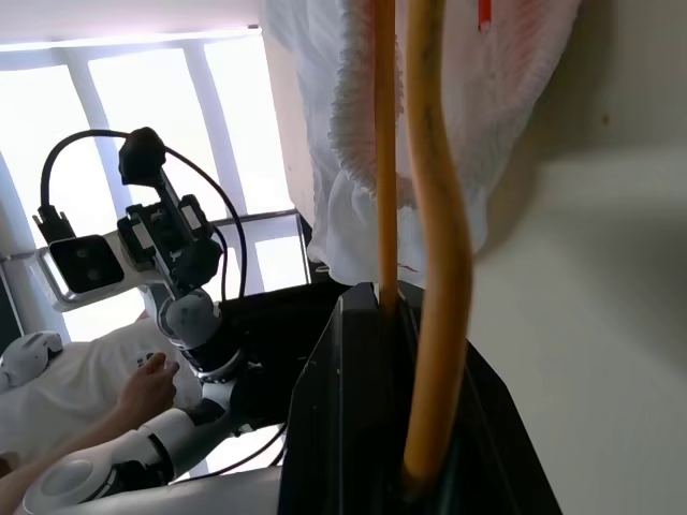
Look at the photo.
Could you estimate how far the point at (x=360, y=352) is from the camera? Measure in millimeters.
67
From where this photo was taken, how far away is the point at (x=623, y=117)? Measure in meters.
0.114
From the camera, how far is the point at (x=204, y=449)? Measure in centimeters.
41.2
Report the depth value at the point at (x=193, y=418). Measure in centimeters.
41.5
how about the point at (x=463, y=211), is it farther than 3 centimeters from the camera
yes
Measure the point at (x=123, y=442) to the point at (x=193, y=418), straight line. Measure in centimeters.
6.3
